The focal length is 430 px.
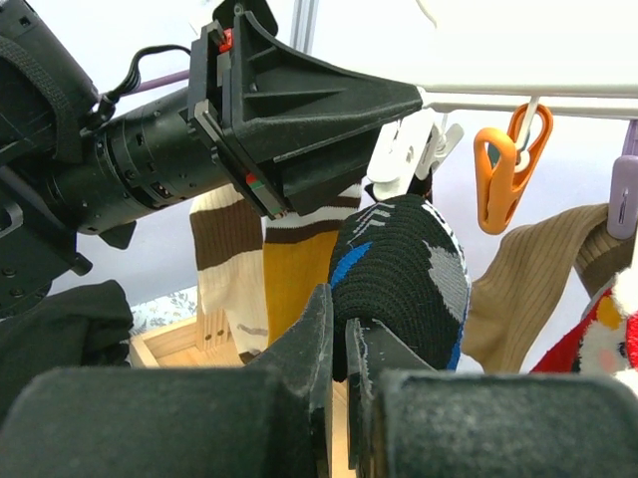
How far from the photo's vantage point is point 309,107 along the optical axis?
0.701 feet

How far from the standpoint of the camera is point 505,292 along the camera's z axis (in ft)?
0.89

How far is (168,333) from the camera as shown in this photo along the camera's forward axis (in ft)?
2.13

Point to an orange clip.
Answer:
(505, 164)

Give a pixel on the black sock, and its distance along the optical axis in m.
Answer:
[401,269], 0.144 m

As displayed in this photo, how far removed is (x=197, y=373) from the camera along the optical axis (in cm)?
3.5

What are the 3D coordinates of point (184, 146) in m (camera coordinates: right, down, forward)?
(-0.071, -0.049, 0.233)

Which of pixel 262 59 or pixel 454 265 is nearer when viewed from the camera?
pixel 454 265

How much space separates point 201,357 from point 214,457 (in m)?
0.69

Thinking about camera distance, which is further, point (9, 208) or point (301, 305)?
point (301, 305)

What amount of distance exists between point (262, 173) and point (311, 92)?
47 millimetres

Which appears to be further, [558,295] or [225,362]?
[225,362]

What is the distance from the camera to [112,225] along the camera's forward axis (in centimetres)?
26.8

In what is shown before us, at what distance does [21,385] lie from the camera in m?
0.52

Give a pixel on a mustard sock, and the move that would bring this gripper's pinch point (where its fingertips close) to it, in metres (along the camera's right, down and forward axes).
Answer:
(296, 269), offset (-0.024, 0.002, 0.164)

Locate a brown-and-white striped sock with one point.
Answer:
(221, 259)

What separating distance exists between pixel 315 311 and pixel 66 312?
21.60 inches

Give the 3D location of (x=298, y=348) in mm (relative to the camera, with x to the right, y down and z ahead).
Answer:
(-4, 23, 91)

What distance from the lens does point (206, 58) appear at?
0.749ft

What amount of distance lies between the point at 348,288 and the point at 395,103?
0.10 meters

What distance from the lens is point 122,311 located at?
603mm
